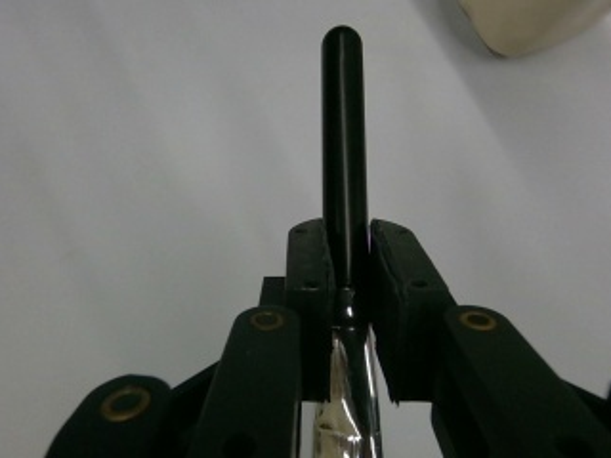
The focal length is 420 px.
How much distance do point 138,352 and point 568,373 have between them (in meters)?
0.208

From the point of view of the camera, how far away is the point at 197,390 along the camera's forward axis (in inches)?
2.48

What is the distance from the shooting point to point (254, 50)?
0.716ft

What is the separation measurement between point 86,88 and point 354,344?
0.654 feet

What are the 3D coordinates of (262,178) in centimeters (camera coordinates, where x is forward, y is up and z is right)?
(20.9, 2.5, -2.1)

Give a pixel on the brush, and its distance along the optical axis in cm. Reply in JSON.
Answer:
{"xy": [344, 144], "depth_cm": 8.9}

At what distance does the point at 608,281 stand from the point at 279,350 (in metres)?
0.216

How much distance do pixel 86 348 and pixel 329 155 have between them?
6.50 inches

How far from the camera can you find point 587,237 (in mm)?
211

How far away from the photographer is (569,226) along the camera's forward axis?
8.31 inches

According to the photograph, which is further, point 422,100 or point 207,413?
point 422,100

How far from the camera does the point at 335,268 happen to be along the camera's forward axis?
0.292 feet

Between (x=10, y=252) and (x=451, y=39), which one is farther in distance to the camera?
(x=451, y=39)

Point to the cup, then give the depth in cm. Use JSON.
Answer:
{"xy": [531, 21], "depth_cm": 18.6}

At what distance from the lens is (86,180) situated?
0.672ft

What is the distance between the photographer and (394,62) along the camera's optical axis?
0.220 m

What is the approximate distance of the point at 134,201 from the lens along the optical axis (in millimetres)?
204

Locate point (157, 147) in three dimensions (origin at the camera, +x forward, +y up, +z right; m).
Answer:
(0.209, 0.041, -0.074)

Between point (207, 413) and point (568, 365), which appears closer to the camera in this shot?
point (207, 413)
